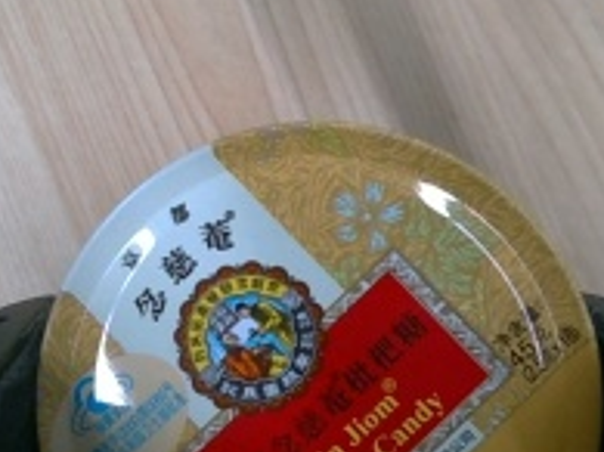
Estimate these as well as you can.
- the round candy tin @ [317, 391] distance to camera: 0.078m
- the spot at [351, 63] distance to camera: 0.138m
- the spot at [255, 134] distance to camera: 0.082m
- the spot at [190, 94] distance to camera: 0.134m
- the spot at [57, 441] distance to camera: 0.077m
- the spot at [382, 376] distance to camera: 0.079m
